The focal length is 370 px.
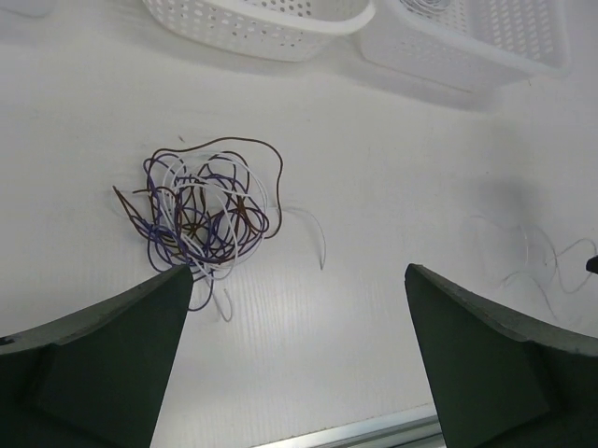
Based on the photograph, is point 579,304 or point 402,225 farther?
point 579,304

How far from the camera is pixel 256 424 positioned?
1.021 feet

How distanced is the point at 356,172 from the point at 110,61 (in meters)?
0.262

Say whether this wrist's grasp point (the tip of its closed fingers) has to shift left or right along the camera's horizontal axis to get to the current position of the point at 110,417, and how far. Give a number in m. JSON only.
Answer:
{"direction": "left", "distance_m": 0.041}

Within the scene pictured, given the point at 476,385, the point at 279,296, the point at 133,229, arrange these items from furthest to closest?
the point at 279,296, the point at 133,229, the point at 476,385

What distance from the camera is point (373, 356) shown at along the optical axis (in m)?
0.361

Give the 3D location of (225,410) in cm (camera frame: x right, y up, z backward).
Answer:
(-5.2, -14.8, -30.5)

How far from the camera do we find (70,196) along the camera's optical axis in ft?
0.977

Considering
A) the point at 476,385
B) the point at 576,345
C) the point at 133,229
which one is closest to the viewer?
the point at 576,345

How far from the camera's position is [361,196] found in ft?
1.295

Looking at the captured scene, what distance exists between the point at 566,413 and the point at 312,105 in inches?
14.98

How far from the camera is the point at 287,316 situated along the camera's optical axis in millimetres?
339

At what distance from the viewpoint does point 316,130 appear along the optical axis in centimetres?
39.3

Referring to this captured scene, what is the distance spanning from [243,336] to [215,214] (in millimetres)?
112

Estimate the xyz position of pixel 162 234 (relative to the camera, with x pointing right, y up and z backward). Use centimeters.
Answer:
(-10.7, -0.1, -31.0)

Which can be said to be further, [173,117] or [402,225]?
[402,225]

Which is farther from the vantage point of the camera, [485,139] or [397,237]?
[485,139]

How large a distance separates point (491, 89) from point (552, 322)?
1.028ft

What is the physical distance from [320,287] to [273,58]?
9.61 inches

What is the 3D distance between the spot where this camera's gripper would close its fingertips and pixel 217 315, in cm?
18.7

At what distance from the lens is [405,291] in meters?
0.389

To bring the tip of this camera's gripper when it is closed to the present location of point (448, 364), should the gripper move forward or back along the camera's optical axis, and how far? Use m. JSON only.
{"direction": "back", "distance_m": 0.044}

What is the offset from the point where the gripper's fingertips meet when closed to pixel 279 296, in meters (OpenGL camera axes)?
(-0.007, -0.041, -0.191)

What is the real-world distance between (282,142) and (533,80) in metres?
0.456

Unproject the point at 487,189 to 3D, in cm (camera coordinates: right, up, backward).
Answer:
(26.0, 5.8, -46.6)

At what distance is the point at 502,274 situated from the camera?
1.455 ft

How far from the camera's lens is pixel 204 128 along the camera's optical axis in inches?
13.77
